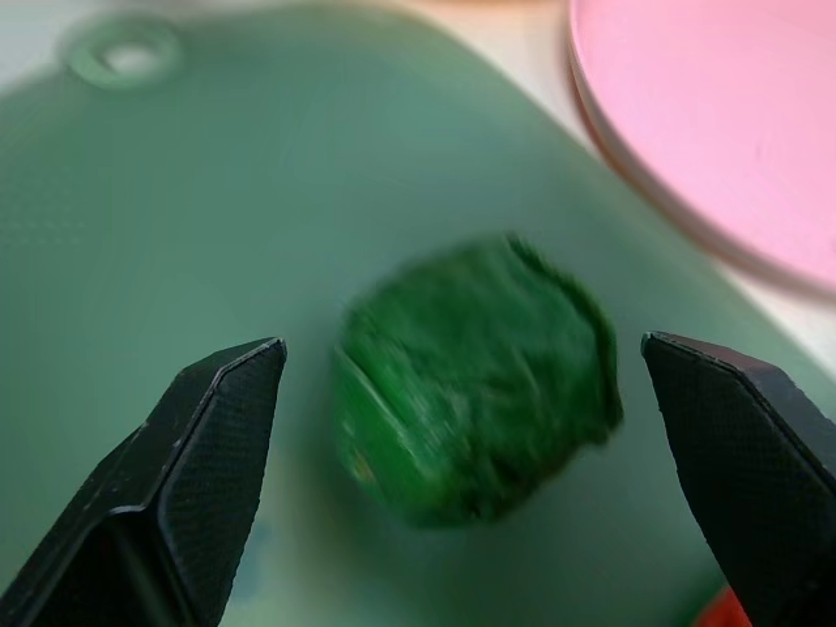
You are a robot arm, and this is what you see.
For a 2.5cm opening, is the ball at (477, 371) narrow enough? No.
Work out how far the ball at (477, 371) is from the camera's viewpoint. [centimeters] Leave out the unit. 9.6
